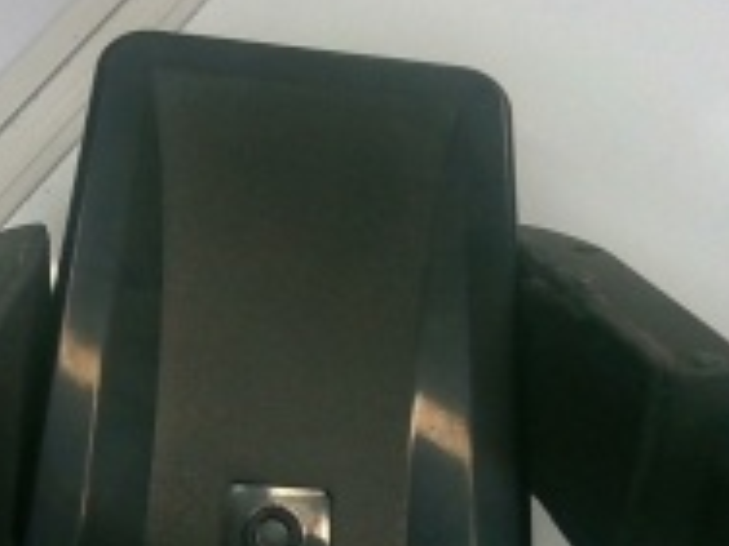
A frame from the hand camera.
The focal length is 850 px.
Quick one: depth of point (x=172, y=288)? 7.8cm
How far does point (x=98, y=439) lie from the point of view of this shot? 7.2cm
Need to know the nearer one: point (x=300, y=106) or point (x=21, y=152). point (x=300, y=106)
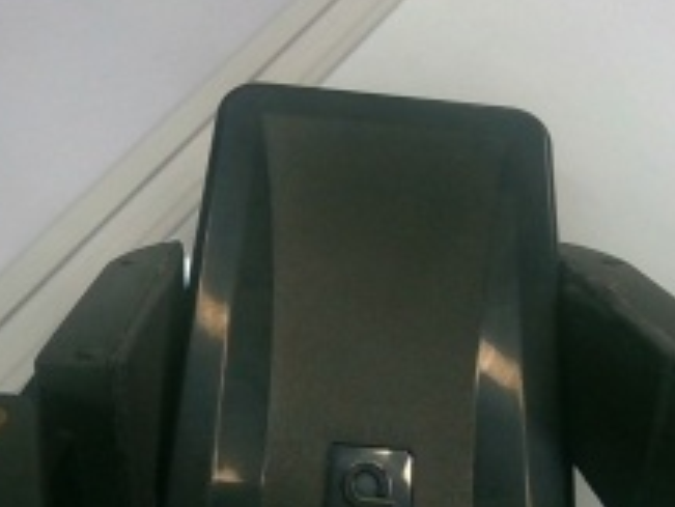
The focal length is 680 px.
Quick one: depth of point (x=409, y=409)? 7.5cm
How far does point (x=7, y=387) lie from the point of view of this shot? 11.6cm
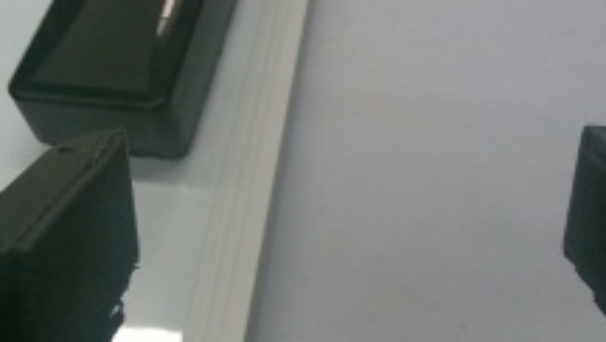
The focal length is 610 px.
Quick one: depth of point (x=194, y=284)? 17.5cm
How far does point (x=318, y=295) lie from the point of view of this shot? 17.9cm
